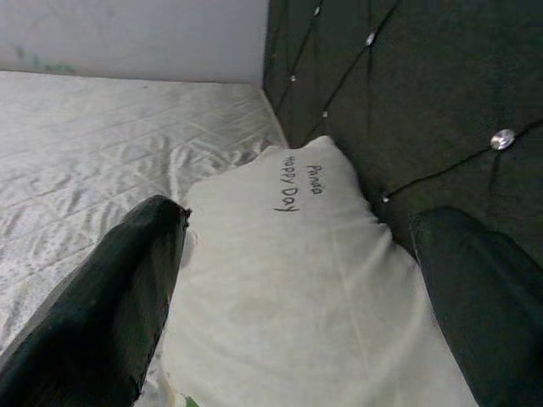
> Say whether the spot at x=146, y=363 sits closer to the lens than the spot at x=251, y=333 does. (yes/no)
Yes.
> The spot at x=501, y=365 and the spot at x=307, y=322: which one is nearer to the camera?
The spot at x=501, y=365.
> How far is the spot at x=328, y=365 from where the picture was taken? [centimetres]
28.5 centimetres.
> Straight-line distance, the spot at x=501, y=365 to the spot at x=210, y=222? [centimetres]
42.4 centimetres.
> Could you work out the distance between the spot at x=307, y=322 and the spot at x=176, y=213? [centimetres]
25.6 centimetres.
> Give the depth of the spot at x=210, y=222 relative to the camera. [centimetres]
47.2 centimetres.
